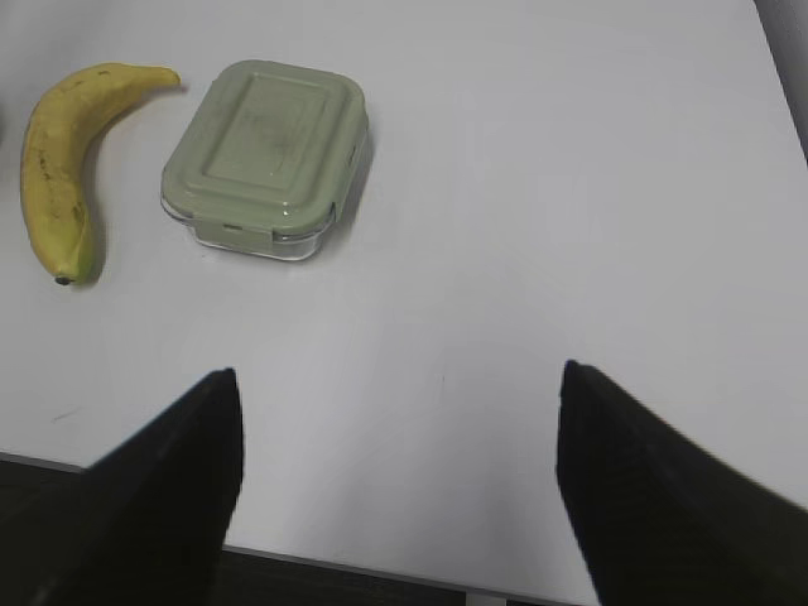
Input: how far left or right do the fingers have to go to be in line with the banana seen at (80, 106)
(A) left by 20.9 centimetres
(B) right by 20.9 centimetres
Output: (A)
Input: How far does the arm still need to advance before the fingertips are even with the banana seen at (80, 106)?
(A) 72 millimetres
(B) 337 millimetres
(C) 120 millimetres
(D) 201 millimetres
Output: (B)
